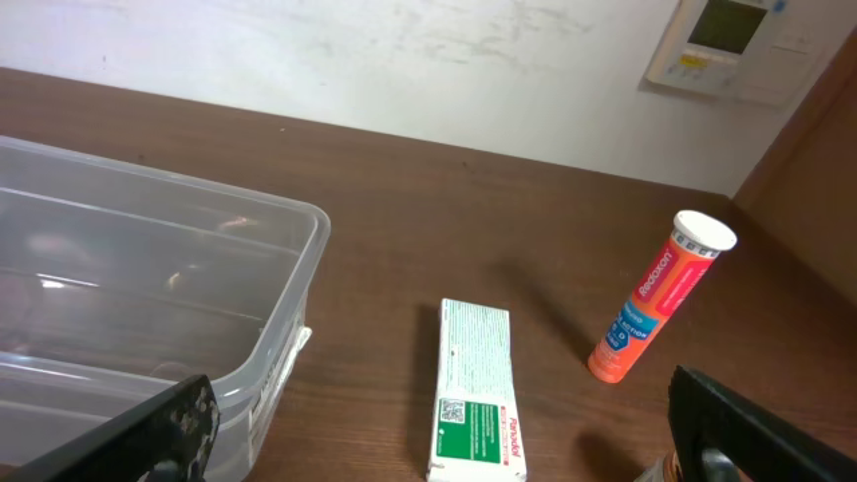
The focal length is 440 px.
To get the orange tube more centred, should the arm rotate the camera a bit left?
no

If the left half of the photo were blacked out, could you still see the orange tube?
yes

